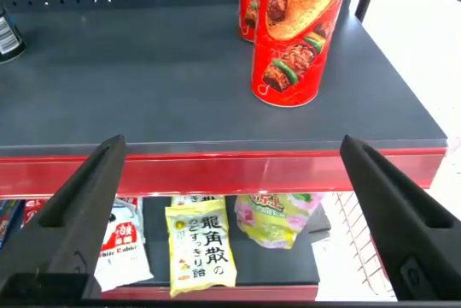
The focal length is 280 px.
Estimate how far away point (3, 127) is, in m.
0.27
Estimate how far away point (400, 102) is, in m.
0.29
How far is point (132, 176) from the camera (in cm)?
25.7
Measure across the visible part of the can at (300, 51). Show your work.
Actual size ≈ 6.6 cm
Edge pixels: (254, 46), (326, 55)
Size in the image = √((326 − 254)² + (55 − 46)²) = 73 px
